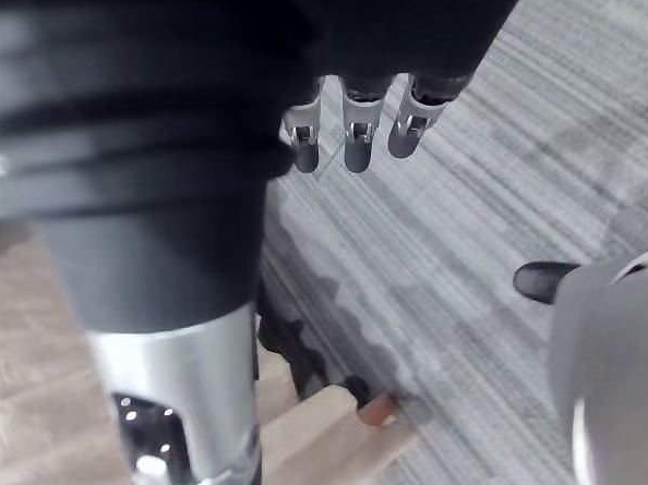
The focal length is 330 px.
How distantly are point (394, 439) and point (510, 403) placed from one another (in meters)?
0.201

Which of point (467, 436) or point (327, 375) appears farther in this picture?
point (327, 375)

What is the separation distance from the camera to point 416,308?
0.634 meters

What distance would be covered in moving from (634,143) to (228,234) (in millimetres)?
640

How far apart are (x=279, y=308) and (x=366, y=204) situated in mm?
357

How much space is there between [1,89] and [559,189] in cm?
63.2

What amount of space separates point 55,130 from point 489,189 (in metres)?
0.621

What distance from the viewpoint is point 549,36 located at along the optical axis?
538 mm

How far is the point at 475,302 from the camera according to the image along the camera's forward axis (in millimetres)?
577

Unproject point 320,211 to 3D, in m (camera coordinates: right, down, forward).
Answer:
(-0.010, -0.071, 0.772)

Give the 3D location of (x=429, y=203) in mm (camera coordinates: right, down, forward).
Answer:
(197, -73, 628)

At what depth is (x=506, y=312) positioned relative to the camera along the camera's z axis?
0.551 m

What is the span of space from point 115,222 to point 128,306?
0.046ft

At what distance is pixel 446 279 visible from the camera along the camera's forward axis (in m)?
0.605

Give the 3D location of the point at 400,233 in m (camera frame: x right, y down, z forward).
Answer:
(0.152, -0.017, 0.658)

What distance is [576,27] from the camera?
0.520 m

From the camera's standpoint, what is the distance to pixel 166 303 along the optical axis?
0.054 meters

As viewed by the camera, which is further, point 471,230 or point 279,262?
point 279,262

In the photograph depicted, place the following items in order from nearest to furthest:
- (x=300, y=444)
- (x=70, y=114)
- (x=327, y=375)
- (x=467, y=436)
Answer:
(x=70, y=114) < (x=300, y=444) < (x=467, y=436) < (x=327, y=375)

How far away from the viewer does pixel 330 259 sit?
0.755m

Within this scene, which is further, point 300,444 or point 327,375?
point 327,375

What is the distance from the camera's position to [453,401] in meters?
0.589

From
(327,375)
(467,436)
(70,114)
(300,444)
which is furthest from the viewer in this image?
(327,375)
